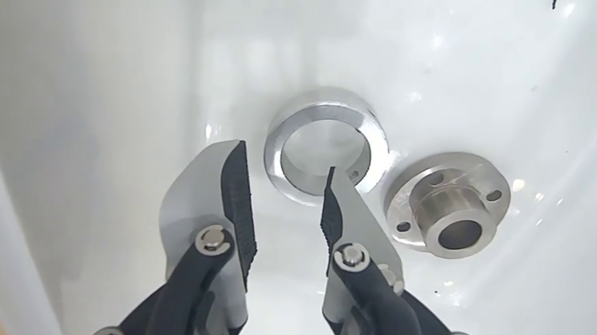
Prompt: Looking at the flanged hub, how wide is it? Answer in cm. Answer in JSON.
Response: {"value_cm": 4.7}

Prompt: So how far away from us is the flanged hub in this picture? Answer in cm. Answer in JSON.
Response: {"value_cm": 13.7}

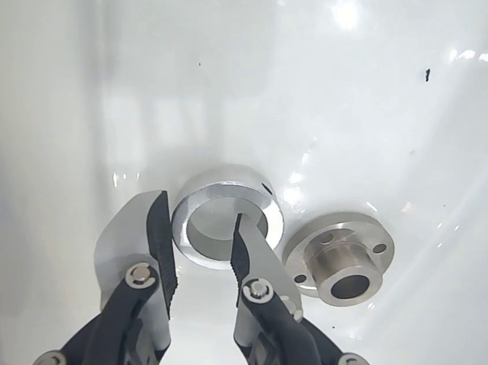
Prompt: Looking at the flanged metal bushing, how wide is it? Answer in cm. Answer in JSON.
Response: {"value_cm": 4.5}

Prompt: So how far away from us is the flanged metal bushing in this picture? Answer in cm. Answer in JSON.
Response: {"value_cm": 13.1}

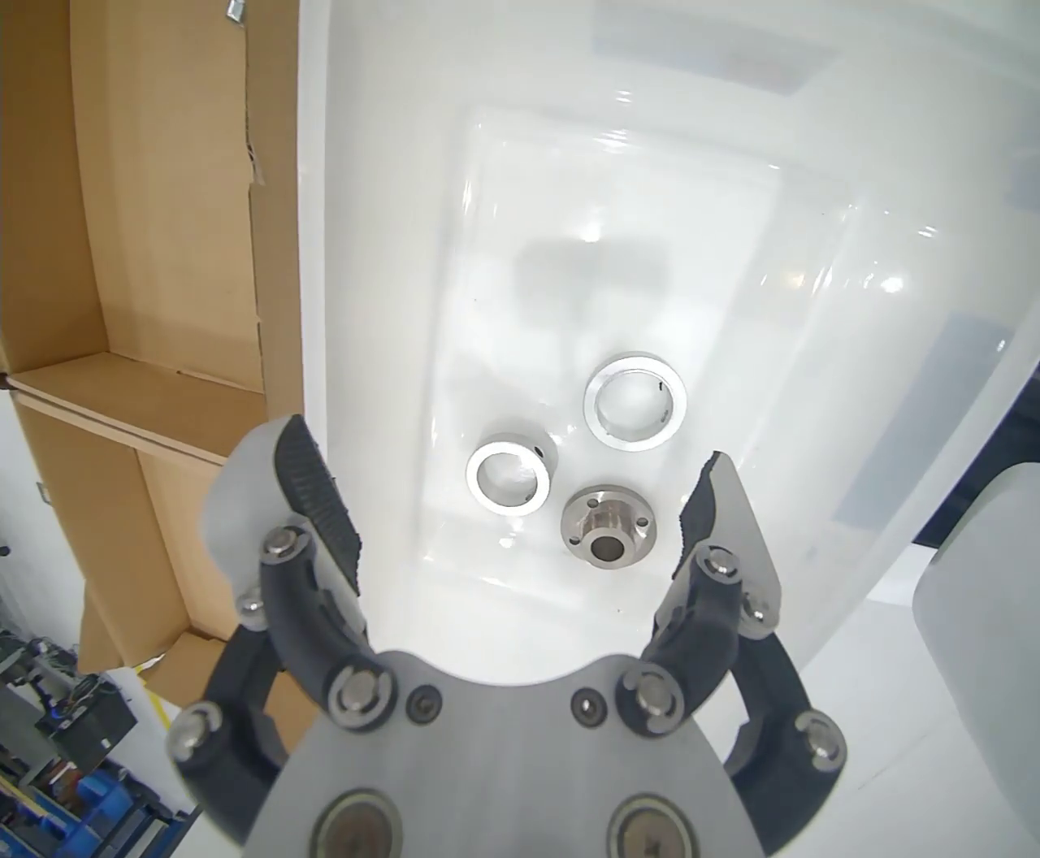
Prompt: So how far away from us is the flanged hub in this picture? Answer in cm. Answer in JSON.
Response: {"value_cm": 21.0}

